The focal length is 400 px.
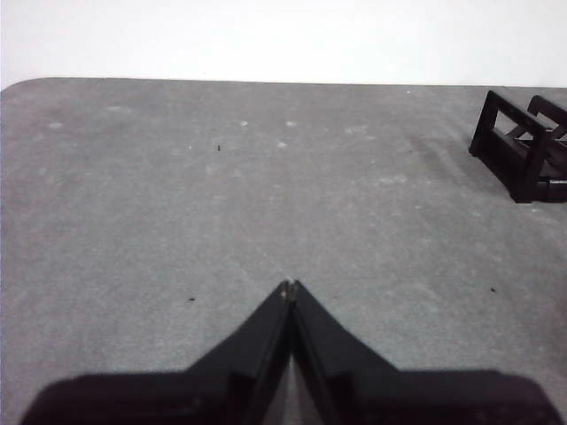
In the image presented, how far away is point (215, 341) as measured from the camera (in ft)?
0.83

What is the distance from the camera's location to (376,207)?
0.39 metres

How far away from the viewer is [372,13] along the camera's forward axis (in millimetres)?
673

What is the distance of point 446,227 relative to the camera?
1.203 feet

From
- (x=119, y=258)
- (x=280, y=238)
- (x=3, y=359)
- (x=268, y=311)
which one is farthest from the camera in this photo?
(x=280, y=238)

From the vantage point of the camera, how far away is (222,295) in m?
0.28

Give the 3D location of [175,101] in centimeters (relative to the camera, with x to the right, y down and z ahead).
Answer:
(-17.3, -17.0, 61.3)

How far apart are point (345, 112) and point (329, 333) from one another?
1.800ft

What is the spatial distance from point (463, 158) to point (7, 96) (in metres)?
0.65

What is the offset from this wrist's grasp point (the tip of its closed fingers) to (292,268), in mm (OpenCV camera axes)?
(1, 14, 188)

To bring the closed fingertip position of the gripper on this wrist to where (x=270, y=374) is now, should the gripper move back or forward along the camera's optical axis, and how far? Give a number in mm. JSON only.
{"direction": "back", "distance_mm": 34}

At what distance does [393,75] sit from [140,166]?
502mm

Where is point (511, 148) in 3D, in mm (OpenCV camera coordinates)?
(232, -68, 424)

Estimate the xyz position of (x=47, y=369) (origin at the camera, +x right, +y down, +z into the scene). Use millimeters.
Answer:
(-139, 90, 231)

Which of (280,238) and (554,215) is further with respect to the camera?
(554,215)

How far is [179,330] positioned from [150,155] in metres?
0.26

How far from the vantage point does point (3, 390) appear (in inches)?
8.63

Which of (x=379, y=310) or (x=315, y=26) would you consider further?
(x=315, y=26)

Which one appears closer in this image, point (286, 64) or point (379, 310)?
point (379, 310)

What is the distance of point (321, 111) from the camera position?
1.990 ft

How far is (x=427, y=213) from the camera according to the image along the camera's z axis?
1.259 feet

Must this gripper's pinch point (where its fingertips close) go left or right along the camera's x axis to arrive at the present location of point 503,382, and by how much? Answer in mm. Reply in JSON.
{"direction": "right", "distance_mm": 28}

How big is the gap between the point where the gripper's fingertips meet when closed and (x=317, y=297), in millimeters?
168

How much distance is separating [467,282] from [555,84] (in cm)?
66.0

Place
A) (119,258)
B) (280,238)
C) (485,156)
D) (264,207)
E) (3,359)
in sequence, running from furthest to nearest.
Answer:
(485,156), (264,207), (280,238), (119,258), (3,359)

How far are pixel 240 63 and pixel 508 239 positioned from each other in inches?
20.69

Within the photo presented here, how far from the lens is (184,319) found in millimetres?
266
